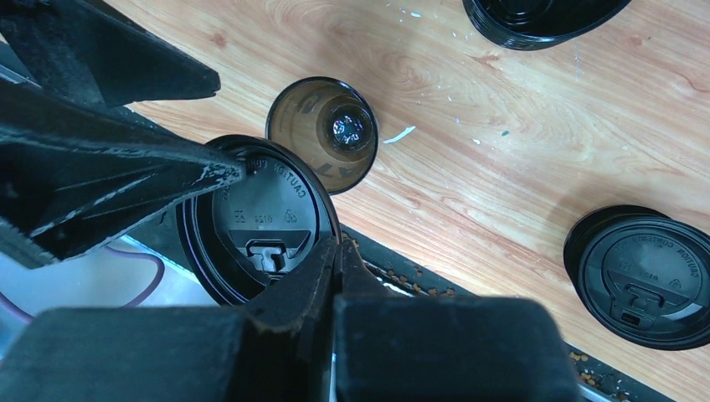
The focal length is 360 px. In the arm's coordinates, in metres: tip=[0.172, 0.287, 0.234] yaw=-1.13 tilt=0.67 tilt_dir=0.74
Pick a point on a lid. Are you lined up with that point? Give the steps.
Lid: pixel (254, 225)
Spot straight below the gripper: (399, 164)
Error right in the picture ≈ -0.047 m
Error up in the picture ≈ -0.001 m
Picture right, in the arm's axes = (cos(yaw), sin(yaw)) = (cos(-1.13), sin(-1.13)) = (0.427, -0.904)
Picture up, in the arm's axes = (-sin(yaw), cos(yaw)) = (0.904, 0.427)
Move = error right × picture right + error up × picture up = -0.047 × (0.427, -0.904) + (-0.001) × (0.904, 0.427) = (-0.021, 0.042) m
Goal = tip + move = (0.172, 0.287) + (-0.021, 0.042) = (0.151, 0.329) m
Length of the move = √((-0.021)² + 0.042²) = 0.047 m
Lined up (within 0.02 m)? 0.047 ≥ 0.02, so no
